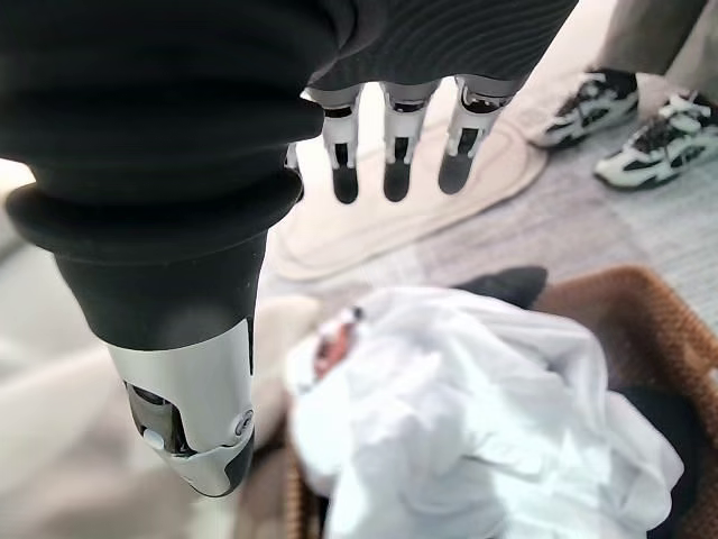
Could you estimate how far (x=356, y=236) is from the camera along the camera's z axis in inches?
36.33

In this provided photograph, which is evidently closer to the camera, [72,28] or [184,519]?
[72,28]

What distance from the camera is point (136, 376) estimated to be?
82 millimetres

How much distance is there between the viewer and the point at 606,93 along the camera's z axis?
755 mm

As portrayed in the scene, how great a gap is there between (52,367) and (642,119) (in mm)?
1139

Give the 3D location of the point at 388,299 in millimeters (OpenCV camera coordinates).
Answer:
(39, 9, 298)

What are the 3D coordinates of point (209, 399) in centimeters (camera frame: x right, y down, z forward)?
(-3.5, 2.9, 9.2)

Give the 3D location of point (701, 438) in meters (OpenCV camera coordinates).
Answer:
(0.336, 0.140, 0.324)

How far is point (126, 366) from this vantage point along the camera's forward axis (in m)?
0.08

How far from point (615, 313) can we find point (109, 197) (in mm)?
481

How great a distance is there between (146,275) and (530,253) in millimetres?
763

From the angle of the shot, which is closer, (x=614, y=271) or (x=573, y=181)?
(x=614, y=271)

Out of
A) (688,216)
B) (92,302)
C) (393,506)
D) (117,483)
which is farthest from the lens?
(688,216)

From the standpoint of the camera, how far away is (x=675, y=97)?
0.61 meters

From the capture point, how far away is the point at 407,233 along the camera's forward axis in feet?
2.83

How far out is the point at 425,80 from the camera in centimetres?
9.9

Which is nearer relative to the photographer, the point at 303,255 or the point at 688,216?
the point at 688,216

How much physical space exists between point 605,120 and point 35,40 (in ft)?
3.44

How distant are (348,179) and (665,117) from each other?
790 mm

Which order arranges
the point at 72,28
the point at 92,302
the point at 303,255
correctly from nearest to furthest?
the point at 72,28 < the point at 92,302 < the point at 303,255

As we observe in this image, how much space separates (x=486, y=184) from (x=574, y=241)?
10.42 inches

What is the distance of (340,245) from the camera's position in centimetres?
92.6

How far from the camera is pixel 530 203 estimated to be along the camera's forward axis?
775 mm
